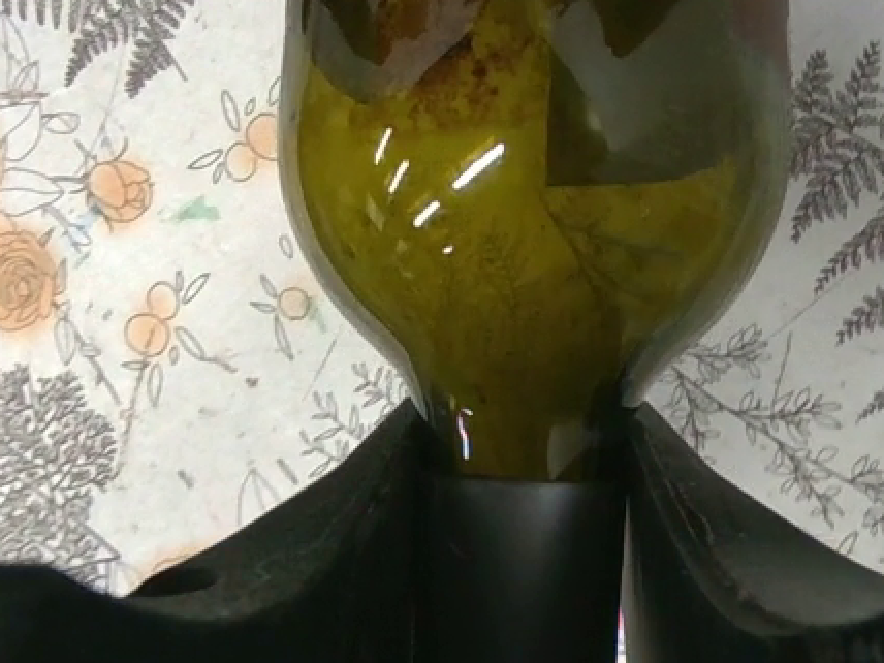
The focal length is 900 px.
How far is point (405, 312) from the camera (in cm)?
11.2
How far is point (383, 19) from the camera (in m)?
0.105
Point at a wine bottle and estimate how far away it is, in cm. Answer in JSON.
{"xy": [538, 83], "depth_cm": 10.3}
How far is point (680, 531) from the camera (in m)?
0.092
